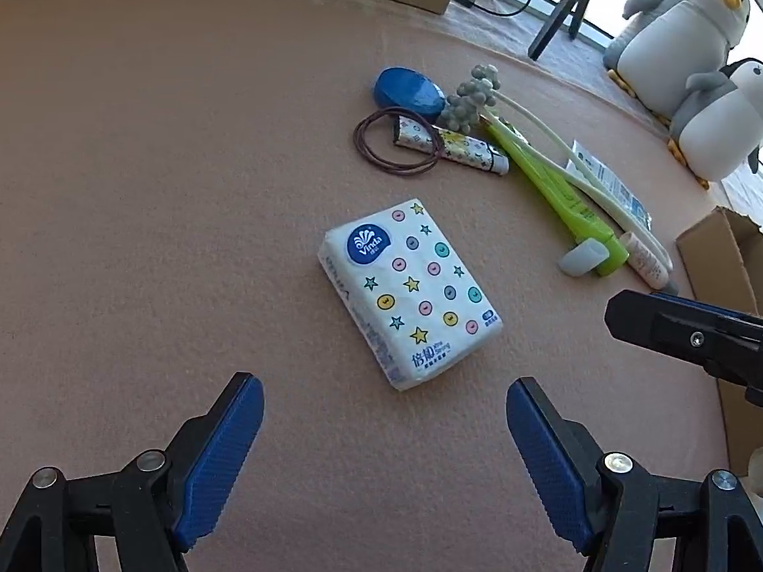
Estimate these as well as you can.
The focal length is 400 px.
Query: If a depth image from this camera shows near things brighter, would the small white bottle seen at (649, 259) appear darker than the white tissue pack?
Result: yes
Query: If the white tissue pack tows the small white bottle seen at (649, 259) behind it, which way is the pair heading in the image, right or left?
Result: left
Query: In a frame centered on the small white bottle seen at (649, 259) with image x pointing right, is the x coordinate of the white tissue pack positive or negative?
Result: negative
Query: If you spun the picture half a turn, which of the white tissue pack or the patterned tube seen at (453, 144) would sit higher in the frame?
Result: the white tissue pack
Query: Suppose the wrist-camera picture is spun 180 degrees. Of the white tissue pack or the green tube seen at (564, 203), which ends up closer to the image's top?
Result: the white tissue pack
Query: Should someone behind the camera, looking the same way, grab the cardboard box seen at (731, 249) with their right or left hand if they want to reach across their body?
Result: left
